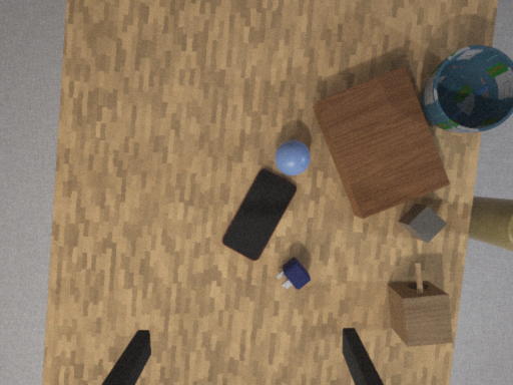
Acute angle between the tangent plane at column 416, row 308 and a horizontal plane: 0 degrees
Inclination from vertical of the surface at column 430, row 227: 90 degrees
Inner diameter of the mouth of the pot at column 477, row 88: 0.113 meters
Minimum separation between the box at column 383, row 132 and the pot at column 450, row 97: 0.008 meters
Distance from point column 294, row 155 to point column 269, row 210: 0.107 meters
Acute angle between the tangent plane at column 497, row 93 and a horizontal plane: 79 degrees
